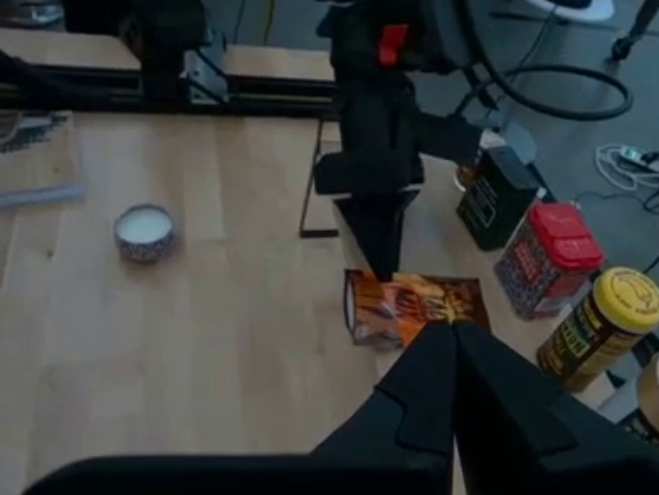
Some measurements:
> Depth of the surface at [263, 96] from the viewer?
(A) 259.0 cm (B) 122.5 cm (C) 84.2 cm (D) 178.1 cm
C
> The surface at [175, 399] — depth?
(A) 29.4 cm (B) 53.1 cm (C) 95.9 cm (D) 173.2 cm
B
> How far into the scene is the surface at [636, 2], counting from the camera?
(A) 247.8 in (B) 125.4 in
B
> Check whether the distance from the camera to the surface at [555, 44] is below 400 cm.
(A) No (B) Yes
B
